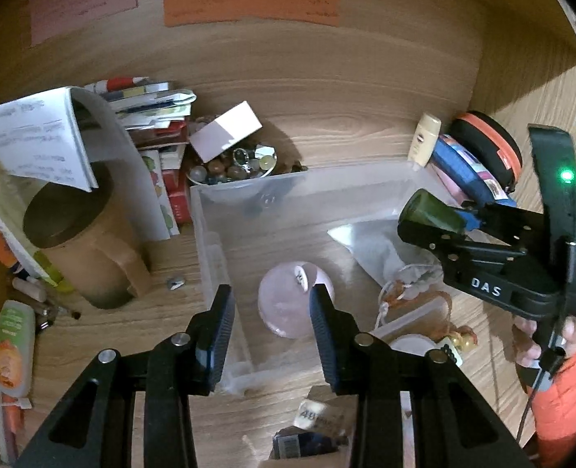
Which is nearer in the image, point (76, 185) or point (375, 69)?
point (76, 185)

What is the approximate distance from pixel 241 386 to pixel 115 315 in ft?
0.542

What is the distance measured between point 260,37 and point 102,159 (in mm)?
218

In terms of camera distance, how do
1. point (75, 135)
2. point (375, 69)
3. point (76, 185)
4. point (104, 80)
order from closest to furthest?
point (75, 135)
point (76, 185)
point (104, 80)
point (375, 69)

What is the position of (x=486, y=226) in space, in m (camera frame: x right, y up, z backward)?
(0.173, 0.005, -0.169)

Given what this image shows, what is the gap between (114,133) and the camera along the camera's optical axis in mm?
140

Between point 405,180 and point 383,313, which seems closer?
point 383,313

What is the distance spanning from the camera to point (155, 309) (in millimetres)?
205

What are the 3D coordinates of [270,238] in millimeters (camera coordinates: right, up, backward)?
(-19, -5, -270)

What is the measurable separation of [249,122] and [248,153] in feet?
0.138

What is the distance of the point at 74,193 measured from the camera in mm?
140

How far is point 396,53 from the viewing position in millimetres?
273

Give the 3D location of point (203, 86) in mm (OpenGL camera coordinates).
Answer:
(-98, 175, -252)

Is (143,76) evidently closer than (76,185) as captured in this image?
No

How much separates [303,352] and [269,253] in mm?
108

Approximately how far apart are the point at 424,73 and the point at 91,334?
557 mm

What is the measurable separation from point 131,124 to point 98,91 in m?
0.116

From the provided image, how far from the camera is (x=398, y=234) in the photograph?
0.647 ft

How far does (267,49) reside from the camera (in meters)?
0.240

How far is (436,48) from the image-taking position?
0.887 ft

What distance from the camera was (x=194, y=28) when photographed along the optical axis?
7.68 inches

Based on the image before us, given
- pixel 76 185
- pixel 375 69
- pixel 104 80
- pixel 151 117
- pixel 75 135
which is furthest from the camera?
pixel 375 69

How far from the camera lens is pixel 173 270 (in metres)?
0.235
